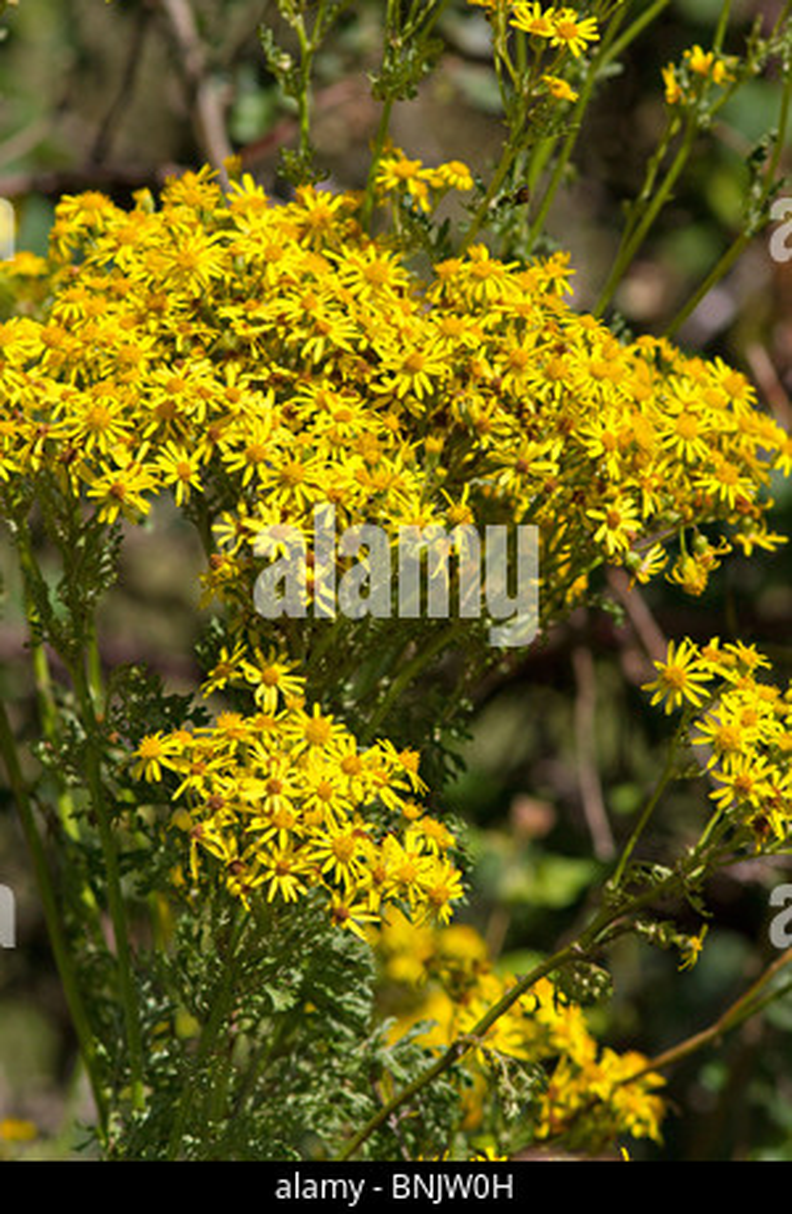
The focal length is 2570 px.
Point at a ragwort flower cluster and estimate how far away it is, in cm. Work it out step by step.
Position in the image: (518, 1035)
Opposite edges: (378, 935), (658, 1138)
Apparent size = sqrt((658 - 378)^2 + (1138 - 935)^2) = 346 px
True size ≈ 10.8 cm
Distance = focal length * true size / apparent size = 2570 * 10.8 / 346 = 80.2 cm
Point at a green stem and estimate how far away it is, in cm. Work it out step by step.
Position in the image: (109, 880)
Opposite edges: (77, 663), (141, 1107)
Apparent size = sqrt((141 - 77)^2 + (1107 - 663)^2) = 449 px
True size ≈ 12.3 cm
Distance = focal length * true size / apparent size = 2570 * 12.3 / 449 = 70.4 cm
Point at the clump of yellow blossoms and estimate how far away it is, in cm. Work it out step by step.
Position in the image: (307, 814)
Opposite edges: (141, 745), (460, 882)
Apparent size = sqrt((460 - 141)^2 + (882 - 745)^2) = 347 px
True size ≈ 8.7 cm
Distance = focal length * true size / apparent size = 2570 * 8.7 / 347 = 64.4 cm
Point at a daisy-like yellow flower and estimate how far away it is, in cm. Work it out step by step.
Position in the image: (679, 676)
Opposite edges: (666, 711), (693, 645)
Apparent size = sqrt((693 - 666)^2 + (711 - 645)^2) = 71 px
True size ≈ 1.9 cm
Distance = focal length * true size / apparent size = 2570 * 1.9 / 71 = 68.8 cm
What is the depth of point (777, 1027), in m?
1.056
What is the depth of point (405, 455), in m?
0.662
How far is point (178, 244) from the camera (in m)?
0.687
